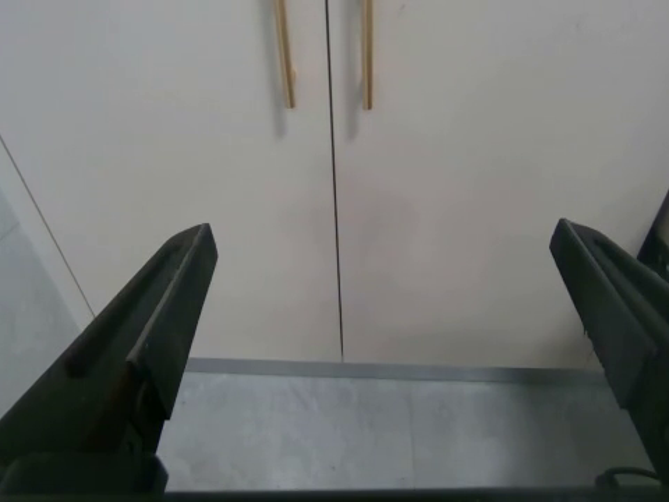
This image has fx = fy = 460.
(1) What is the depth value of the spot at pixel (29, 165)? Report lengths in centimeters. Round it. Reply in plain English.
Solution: Relative to the camera, the spot at pixel (29, 165) sits at a depth of 58cm.
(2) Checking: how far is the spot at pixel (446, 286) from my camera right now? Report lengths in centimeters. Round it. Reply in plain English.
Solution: In camera coordinates, the spot at pixel (446, 286) has a depth of 65cm.
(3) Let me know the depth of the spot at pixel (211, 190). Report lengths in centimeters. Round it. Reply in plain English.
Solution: The spot at pixel (211, 190) is at a depth of 58cm.
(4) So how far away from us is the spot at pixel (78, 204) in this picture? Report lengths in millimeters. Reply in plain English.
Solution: The camera sees the spot at pixel (78, 204) at a depth of 611mm.
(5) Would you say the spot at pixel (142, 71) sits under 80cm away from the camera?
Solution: yes
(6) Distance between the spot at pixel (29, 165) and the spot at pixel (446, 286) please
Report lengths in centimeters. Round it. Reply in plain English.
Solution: The actual distance between the spot at pixel (29, 165) and the spot at pixel (446, 286) is close to 57cm.
